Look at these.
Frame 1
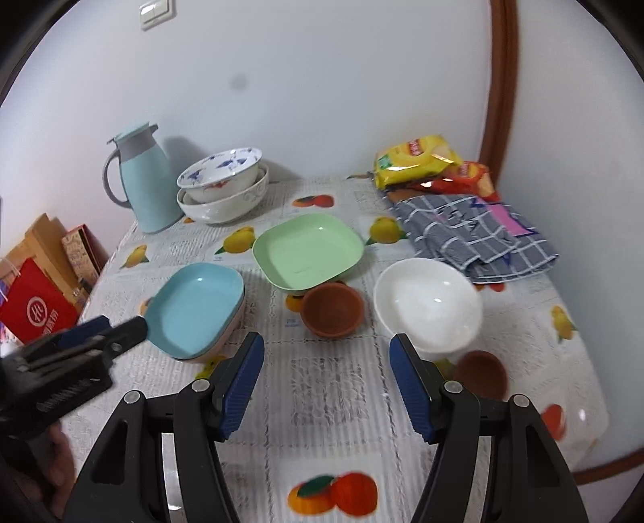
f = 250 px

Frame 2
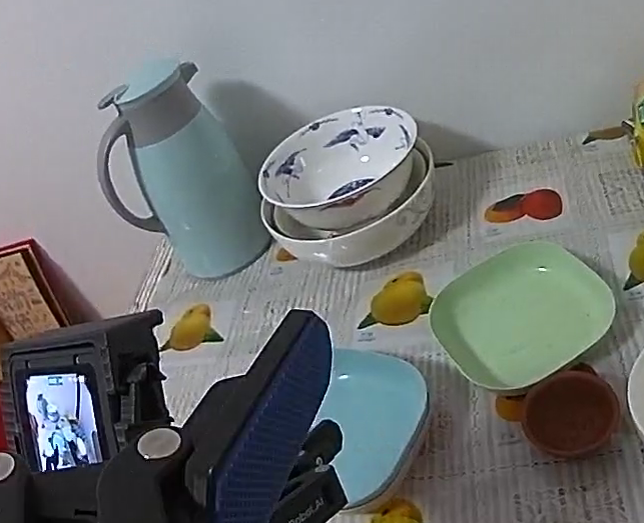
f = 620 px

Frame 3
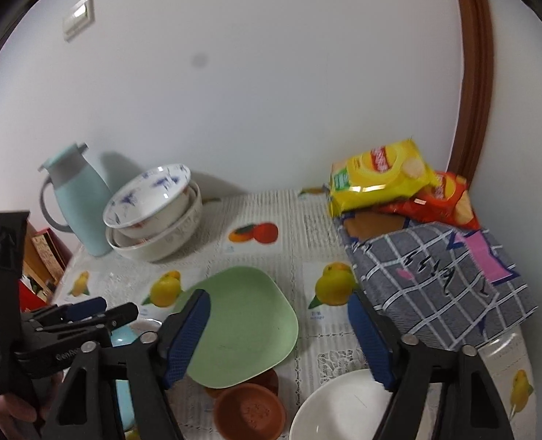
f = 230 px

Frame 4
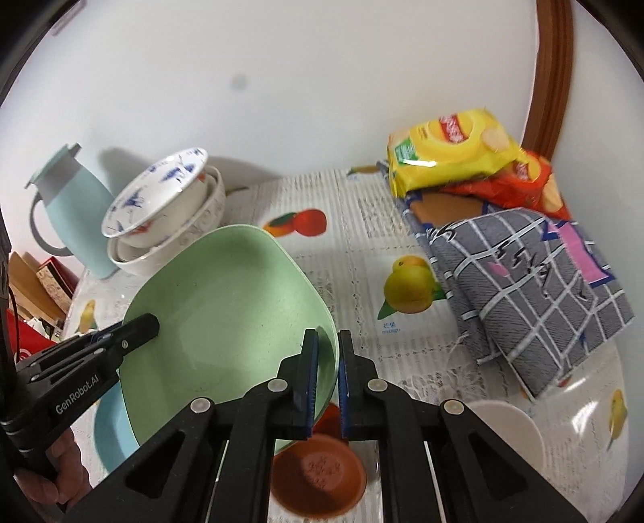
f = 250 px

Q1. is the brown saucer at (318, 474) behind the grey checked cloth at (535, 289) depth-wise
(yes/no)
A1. No

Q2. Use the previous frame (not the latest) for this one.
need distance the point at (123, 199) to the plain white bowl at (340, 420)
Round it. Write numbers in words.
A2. Fifty centimetres

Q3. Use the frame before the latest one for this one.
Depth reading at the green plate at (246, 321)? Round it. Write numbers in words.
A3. Twenty-six centimetres

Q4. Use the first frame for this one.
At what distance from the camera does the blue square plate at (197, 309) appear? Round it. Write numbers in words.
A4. Thirty centimetres

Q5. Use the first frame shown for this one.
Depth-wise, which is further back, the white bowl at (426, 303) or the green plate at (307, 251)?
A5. The green plate

